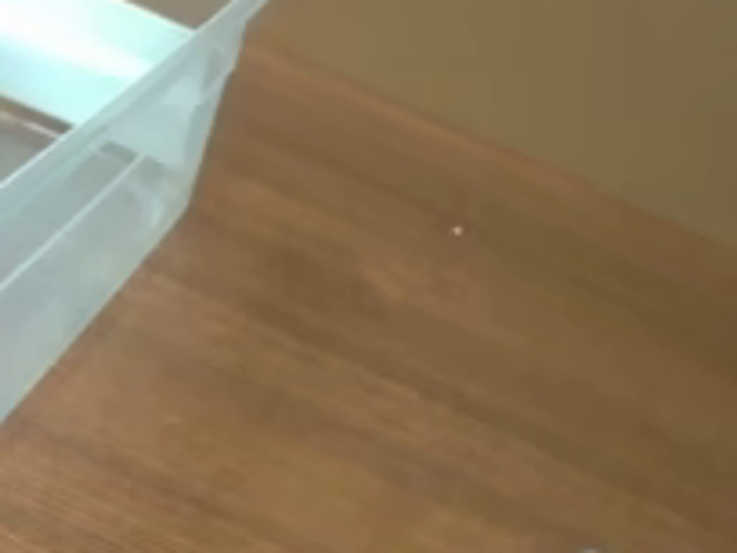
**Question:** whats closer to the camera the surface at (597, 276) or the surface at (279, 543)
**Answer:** The surface at (279, 543).

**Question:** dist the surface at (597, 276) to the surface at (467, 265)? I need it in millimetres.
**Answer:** 70 mm.

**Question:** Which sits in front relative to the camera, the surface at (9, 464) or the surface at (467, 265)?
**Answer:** The surface at (9, 464).

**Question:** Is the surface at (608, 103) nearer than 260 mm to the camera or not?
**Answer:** No.

